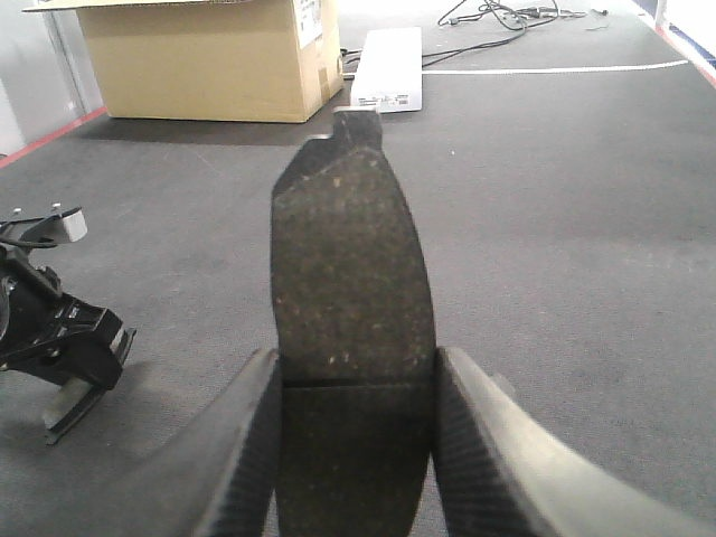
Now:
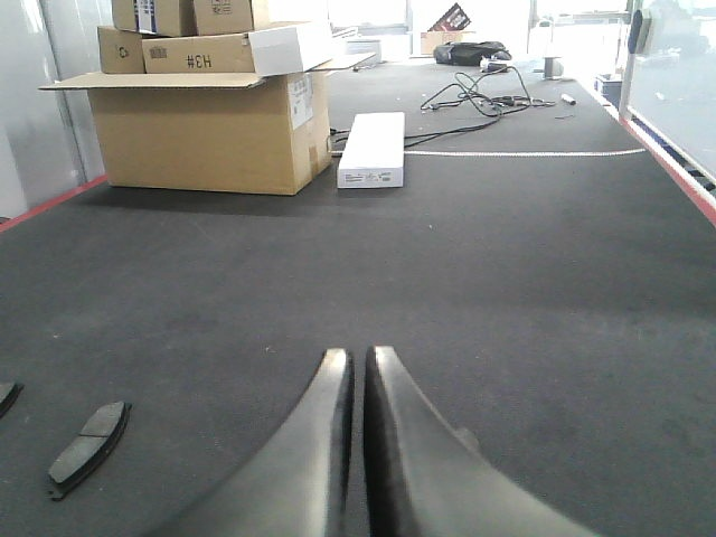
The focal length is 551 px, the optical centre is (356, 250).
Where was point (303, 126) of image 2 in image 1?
[312, 45]
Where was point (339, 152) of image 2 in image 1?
[351, 74]
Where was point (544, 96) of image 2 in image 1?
[572, 6]
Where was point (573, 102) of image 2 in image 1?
[605, 12]
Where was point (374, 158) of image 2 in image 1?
[389, 79]
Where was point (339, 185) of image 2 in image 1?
[352, 110]
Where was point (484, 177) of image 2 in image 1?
[510, 97]
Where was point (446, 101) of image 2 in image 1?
[466, 14]
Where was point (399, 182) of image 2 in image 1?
[418, 106]
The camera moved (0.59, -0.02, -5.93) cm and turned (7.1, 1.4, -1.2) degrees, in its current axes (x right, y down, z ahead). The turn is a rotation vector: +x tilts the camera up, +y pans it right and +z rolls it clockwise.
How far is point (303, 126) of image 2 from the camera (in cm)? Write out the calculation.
In image 1: (312, 45)
Lens distortion: small
Without the rotation = (312, 45) rotated by (-7.1, -1.4, 1.2) degrees = (304, 118)
Disparity in y = 118 - 126 = -8 px, too small to triangulate
Estimated depth ≈ 115.5 cm
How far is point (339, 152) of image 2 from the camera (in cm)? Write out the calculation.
In image 1: (351, 74)
Lens distortion: small
Without the rotation = (351, 74) rotated by (-7.1, -1.4, 1.2) degrees = (341, 146)
Disparity in y = 146 - 152 = -6 px, too small to triangulate
Estimated depth ≈ 141.5 cm
